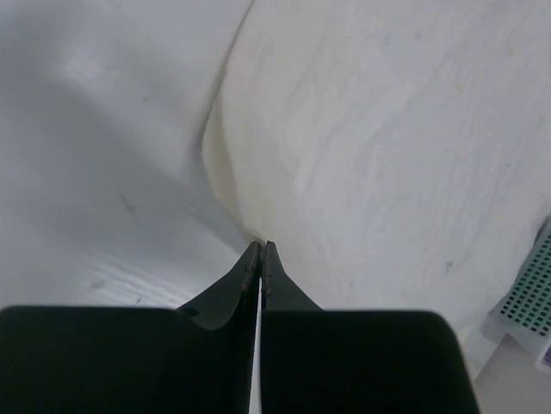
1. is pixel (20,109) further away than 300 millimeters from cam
No.
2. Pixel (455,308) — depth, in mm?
537 millimeters.
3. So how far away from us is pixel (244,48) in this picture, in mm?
194 millimeters.
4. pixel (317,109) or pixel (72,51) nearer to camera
Pixel (72,51).
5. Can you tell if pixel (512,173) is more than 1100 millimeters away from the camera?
No.
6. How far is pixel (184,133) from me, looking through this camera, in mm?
192 millimeters.
